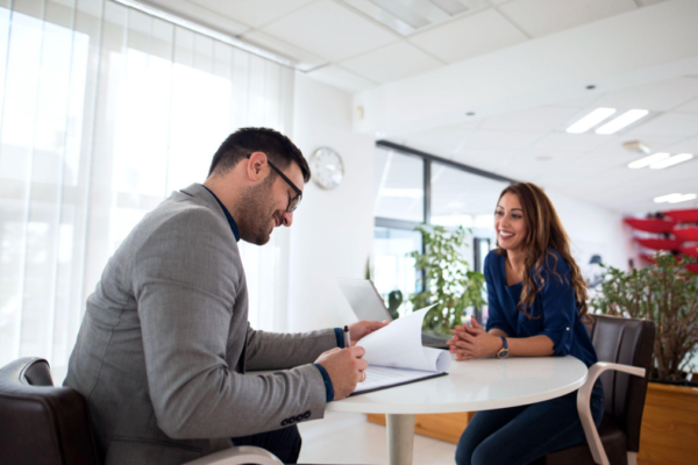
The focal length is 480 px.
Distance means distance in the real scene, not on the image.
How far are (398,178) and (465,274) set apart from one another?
56.7 inches

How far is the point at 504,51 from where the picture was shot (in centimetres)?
342

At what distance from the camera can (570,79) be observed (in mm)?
3131

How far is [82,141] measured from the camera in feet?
8.66

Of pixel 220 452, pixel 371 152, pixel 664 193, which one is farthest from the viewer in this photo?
pixel 664 193

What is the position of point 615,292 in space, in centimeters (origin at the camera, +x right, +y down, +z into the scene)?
(181, 41, 325)

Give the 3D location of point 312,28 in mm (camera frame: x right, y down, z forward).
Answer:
(-244, -1357, 3182)

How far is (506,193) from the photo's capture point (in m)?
2.10

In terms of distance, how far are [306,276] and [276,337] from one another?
7.88 feet

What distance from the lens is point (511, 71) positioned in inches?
134

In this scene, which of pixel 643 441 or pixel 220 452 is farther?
pixel 643 441

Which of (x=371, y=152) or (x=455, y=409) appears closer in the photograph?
(x=455, y=409)

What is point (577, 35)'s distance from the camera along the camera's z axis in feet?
10.2

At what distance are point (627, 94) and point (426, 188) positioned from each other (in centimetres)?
234

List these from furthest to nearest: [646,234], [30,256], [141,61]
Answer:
[646,234]
[141,61]
[30,256]

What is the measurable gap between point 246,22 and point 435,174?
3.81 metres

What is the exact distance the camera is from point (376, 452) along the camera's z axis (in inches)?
128

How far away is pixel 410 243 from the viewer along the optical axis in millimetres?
5555

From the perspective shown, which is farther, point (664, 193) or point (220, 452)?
point (664, 193)

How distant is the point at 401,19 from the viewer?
3.02 meters

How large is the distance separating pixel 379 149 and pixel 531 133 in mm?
1637

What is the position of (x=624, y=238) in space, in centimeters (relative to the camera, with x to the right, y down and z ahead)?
(716, 17, 1246)

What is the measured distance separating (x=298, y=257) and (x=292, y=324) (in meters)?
0.54
